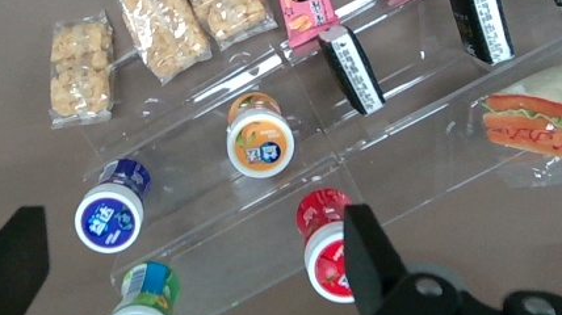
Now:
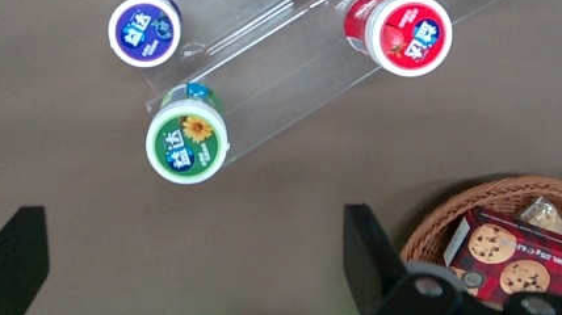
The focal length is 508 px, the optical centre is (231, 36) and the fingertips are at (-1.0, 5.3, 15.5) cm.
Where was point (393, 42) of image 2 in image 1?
[327, 272]
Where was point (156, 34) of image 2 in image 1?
[119, 225]
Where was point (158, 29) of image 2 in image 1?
[120, 221]
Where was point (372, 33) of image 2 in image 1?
[309, 259]
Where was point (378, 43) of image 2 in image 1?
[314, 272]
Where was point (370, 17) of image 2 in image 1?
[309, 243]
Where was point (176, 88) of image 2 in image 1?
[137, 268]
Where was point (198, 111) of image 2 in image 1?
out of view
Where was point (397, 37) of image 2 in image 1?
[331, 268]
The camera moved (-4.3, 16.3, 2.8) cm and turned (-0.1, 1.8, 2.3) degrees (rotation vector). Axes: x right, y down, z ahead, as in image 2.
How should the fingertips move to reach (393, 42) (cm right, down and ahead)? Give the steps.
Same point in image 1: (327, 272)
Lens distortion: small
Corrected for the turn = (327, 272) rotated by (0.1, -1.8, -2.3) degrees = (320, 266)
Shift in y = 266 − 42 = 224 px
Pixels from centre = 266 − 36 = 230 px
Depth = (focal length × move down − pixels from centre × move ahead) ÷ shift = (508 × 16.3 − 230 × 2.8) ÷ 224 = (8280.4 − 644) ÷ 224 = 7636.4 ÷ 224 = 34.1 cm
Right of the camera = (x − centre x) × depth ÷ focal length = (393 − 231) × 34.1 ÷ 508 = 10.9 cm
Down from the camera = (y − centre y) × depth ÷ focal length = (42 − 36) × 34.1 ÷ 508 = 0.4 cm
From the fingertips = (right, down, depth) − fingertips = (10.9, 0.4, 34.1) − (-1.0, 5.3, 15.5) = (11.9, -4.9, 18.6) cm
Is that point where the fingertips would close? no
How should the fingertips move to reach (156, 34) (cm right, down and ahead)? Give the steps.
Same point in image 1: (119, 225)
Lens distortion: small
Corrected for the turn = (119, 225) rotated by (0.1, -1.8, -2.3) degrees = (110, 230)
Shift in y = 230 − 34 = 196 px
Pixels from centre = 230 − 36 = 194 px
Depth = (focal length × move down − pixels from centre × move ahead) ÷ shift = (508 × 16.3 − 194 × 2.8) ÷ 196 = (8280.4 − 543.2) ÷ 196 = 7737.2 ÷ 196 = 39.5 cm
Right of the camera = (x − centre x) × depth ÷ focal length = (156 − 231) × 39.5 ÷ 508 = -5.8 cm
Down from the camera = (y − centre y) × depth ÷ focal length = (34 − 36) × 39.5 ÷ 508 = -0.2 cm
From the fingertips = (right, down, depth) − fingertips = (-5.8, -0.2, 39.5) − (-1.0, 5.3, 15.5) = (-4.8, -5.5, 24.0) cm
Is that point where the fingertips would close? no
